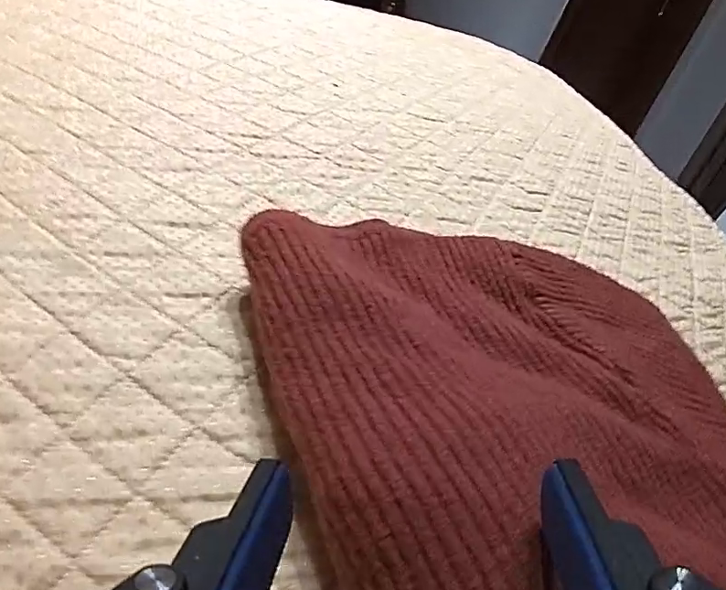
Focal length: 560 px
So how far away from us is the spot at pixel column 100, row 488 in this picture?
0.142 m
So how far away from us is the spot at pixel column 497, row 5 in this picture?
2.440 m
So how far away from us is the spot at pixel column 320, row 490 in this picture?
0.139 m
